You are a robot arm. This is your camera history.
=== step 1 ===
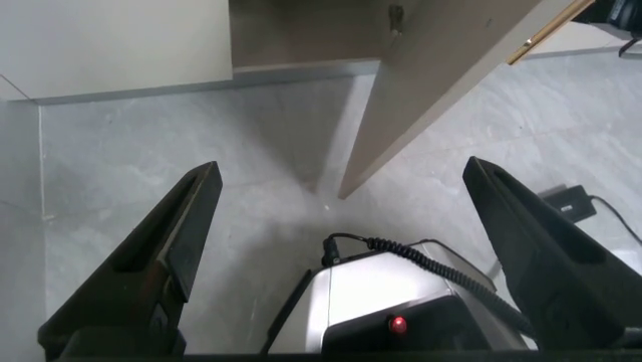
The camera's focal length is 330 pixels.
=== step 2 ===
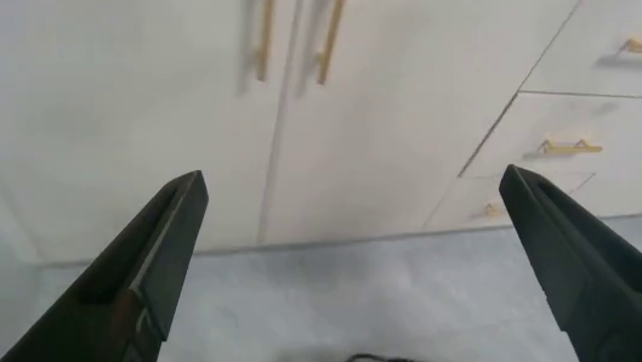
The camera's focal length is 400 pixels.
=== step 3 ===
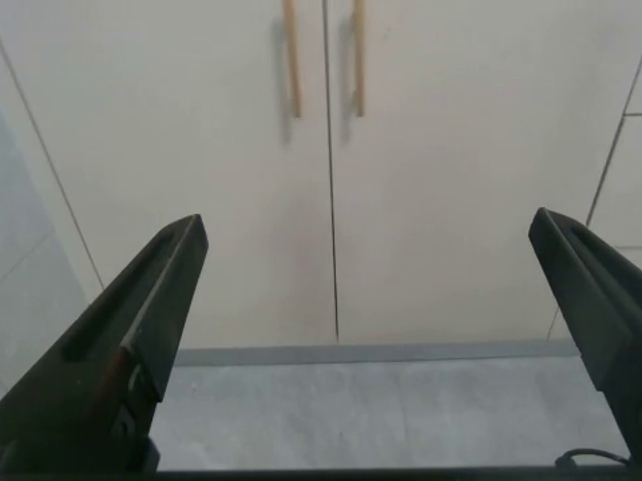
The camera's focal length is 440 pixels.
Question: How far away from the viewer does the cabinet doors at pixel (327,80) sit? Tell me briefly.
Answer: 541 millimetres from the camera.

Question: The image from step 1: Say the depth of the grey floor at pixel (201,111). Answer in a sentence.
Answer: I'd estimate 814 millimetres.

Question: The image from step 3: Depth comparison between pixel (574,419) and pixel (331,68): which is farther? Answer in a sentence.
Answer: The farther one is pixel (574,419).

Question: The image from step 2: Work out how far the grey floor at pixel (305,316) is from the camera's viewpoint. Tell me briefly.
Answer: 895 millimetres, roughly.

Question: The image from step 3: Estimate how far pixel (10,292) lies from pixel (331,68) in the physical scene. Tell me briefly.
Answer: Roughly 512 millimetres.

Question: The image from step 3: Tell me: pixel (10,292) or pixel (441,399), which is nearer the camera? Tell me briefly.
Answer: Closer: pixel (10,292)

